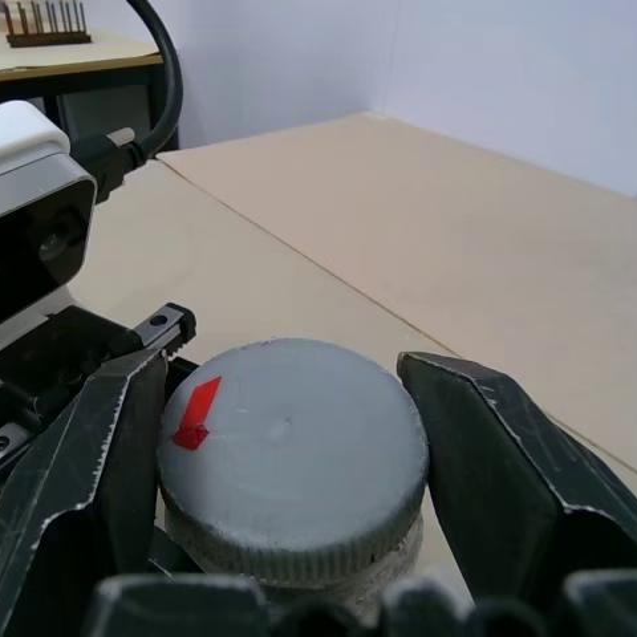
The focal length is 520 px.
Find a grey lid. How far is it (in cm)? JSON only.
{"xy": [292, 481], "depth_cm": 8.2}
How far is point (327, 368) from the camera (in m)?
0.101
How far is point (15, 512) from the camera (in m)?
0.060
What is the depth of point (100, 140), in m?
0.153
